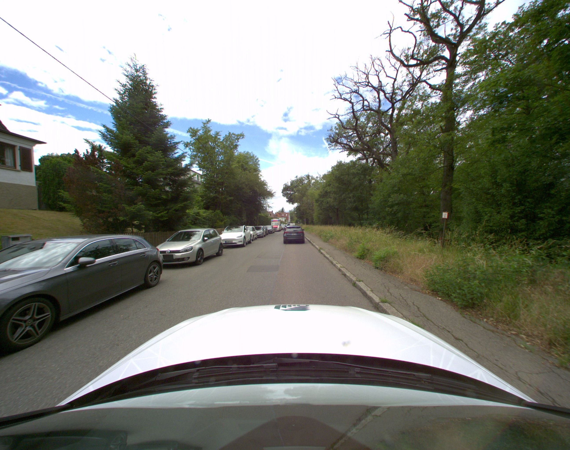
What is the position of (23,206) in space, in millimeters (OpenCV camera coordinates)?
(-16487, -1055, 13246)

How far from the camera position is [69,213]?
44.1 ft

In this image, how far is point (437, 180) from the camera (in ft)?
56.5

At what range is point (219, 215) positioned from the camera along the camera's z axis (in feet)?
73.6

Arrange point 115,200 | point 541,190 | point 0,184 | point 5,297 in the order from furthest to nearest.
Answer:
point 0,184 → point 115,200 → point 541,190 → point 5,297

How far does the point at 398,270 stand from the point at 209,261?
7326 mm

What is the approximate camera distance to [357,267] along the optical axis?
683 centimetres

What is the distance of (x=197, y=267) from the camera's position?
8070 millimetres

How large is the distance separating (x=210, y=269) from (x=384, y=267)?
575cm

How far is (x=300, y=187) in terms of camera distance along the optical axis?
6555 centimetres

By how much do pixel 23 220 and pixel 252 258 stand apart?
1132 centimetres

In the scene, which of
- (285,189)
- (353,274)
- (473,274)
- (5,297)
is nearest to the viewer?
(5,297)

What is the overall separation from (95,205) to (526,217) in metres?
18.0

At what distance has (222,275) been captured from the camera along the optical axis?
655cm

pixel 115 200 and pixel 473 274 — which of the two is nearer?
pixel 473 274

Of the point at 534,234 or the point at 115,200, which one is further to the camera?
the point at 115,200

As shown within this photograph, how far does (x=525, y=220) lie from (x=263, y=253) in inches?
414

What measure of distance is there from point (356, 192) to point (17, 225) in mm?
22796

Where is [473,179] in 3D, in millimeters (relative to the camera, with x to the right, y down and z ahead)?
(7475, -1785, 8657)

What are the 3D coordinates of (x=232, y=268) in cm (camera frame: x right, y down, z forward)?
(-201, 157, 758)

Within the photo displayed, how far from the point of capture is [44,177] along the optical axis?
42.4 feet

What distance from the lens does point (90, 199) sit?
31.9 ft

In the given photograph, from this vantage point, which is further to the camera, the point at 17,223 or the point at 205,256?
the point at 17,223
